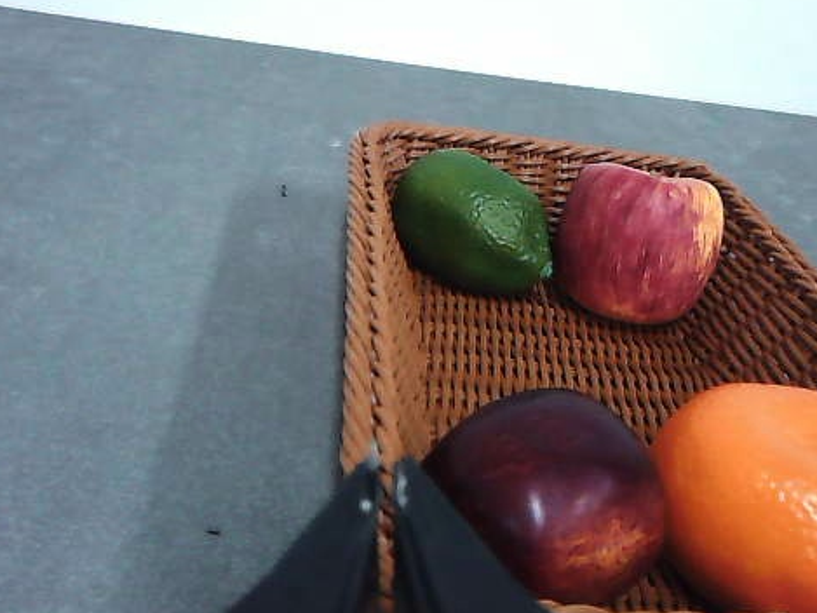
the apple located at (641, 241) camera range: 33.5 centimeters
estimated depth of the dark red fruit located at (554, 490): 20.0 centimeters
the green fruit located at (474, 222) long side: 8.4 centimeters
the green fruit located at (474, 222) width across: 6.0 centimeters
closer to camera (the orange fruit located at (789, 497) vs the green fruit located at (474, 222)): The orange fruit
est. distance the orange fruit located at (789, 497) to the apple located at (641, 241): 14.5 centimeters
